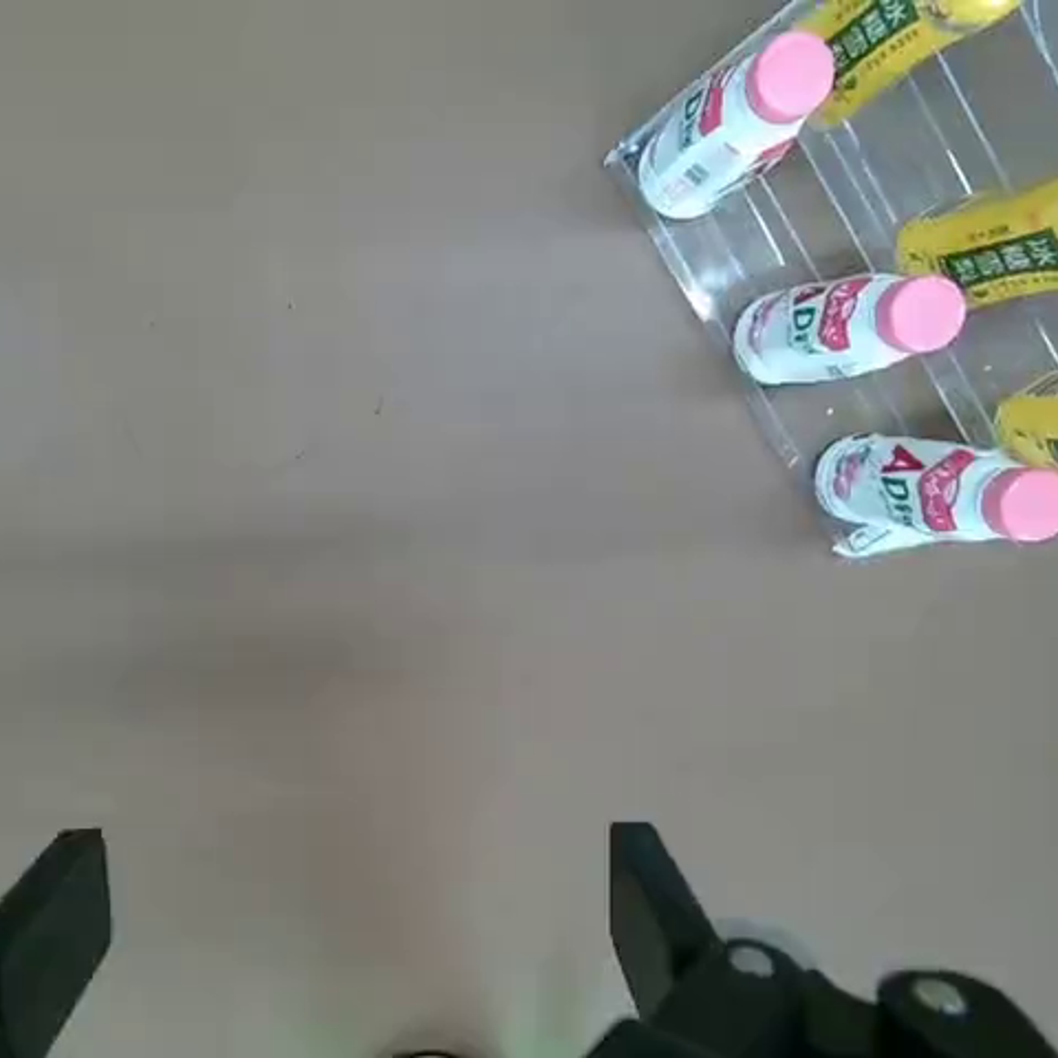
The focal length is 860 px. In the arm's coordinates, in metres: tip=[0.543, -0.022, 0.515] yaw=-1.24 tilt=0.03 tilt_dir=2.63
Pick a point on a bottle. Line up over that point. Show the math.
Bottle: pixel (735, 122)
Spot straight below the gripper: (418, 515)
Offset right in the picture ≈ 0.174 m
Offset up in the picture ≈ 0.232 m
Picture right, in the arm's axes = (cos(yaw), sin(yaw)) = (cos(-1.24), sin(-1.24)) = (0.325, -0.946)
Picture up, in the arm's axes = (-sin(yaw), cos(yaw)) = (0.946, 0.325)
Move = offset right · picture right + offset up · picture up = 0.174 · (0.325, -0.946) + 0.232 · (0.946, 0.325) = (0.276, -0.089) m
New position = tip + move = (0.543, -0.022) + (0.276, -0.089) = (0.819, -0.111) m
Length of the move = √(0.276² + (-0.089)²) = 0.290 m
Lined up already (within 0.02 m)? 0.290 ≥ 0.02, so no
